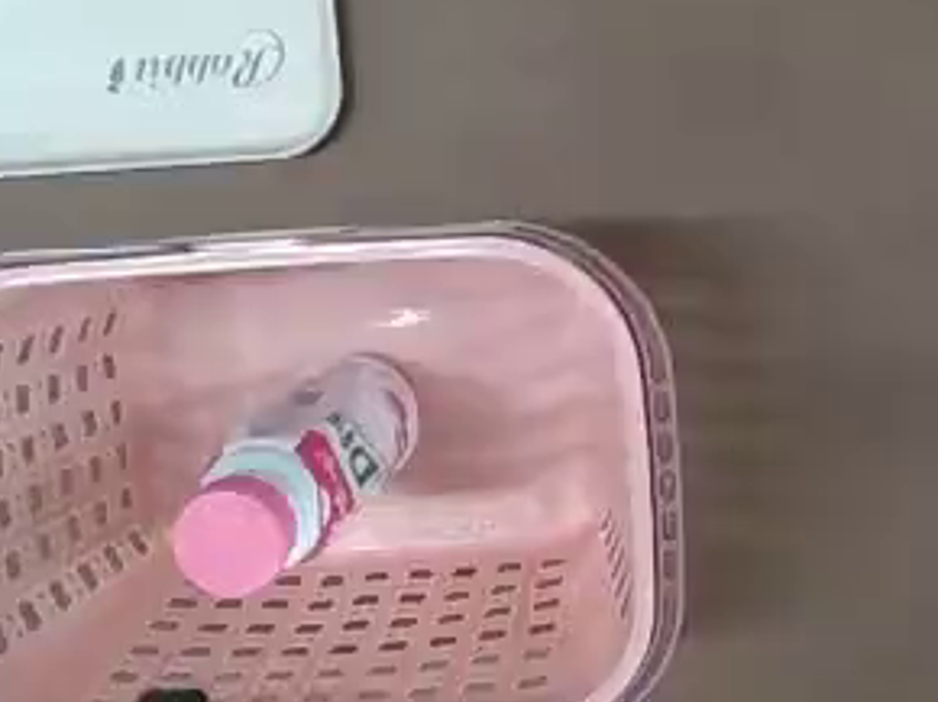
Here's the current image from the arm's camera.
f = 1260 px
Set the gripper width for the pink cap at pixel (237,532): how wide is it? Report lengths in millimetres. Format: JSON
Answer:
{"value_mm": 41}
